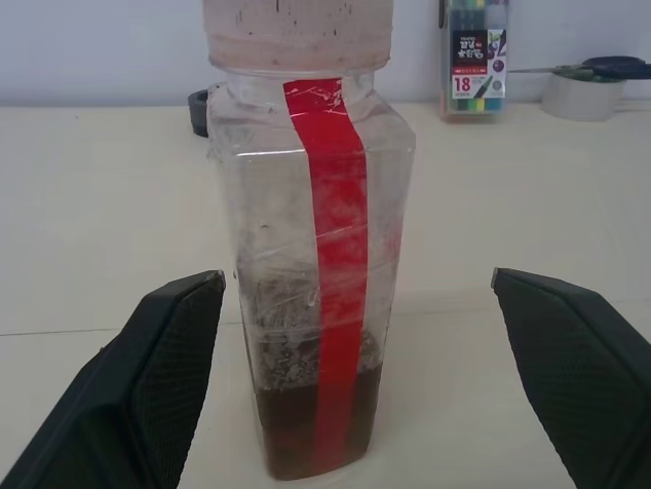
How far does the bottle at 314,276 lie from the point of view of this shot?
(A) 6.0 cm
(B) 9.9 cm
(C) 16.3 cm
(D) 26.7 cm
B
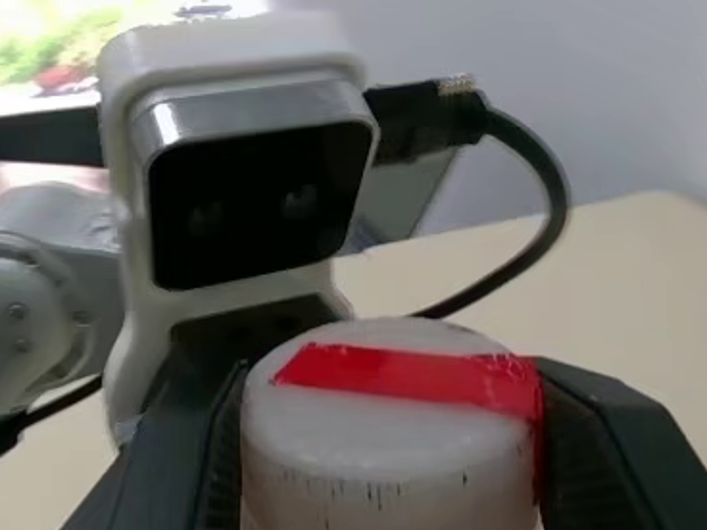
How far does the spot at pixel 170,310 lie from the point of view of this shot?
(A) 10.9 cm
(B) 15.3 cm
B
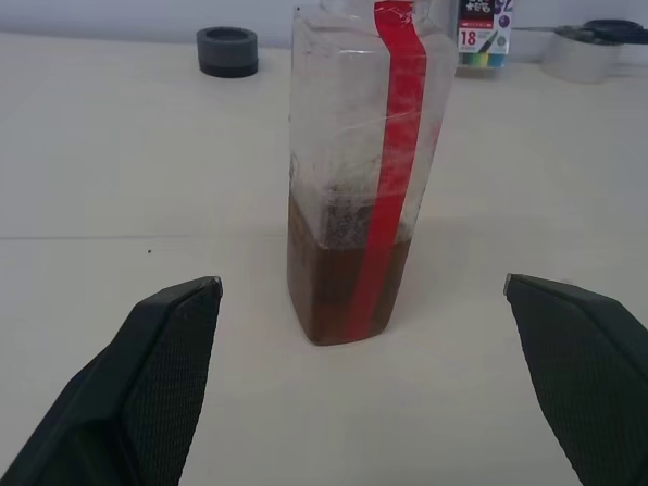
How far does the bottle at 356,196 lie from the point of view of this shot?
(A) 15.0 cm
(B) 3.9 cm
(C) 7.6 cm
A
